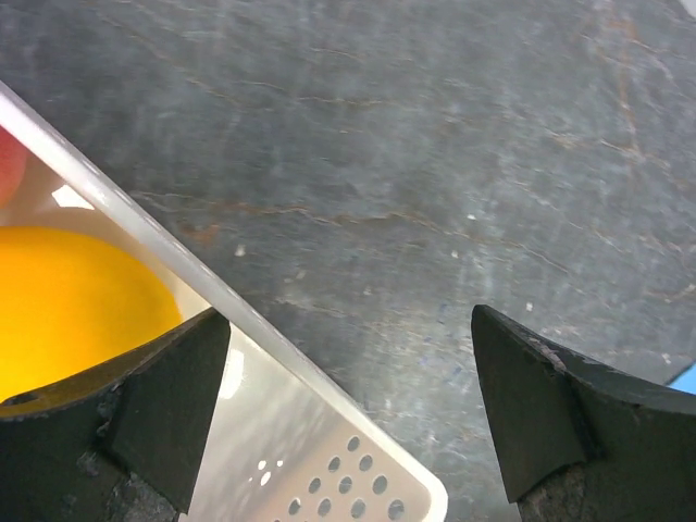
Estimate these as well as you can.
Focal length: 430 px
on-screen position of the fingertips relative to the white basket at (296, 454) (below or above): above
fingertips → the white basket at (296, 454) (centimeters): 12.6
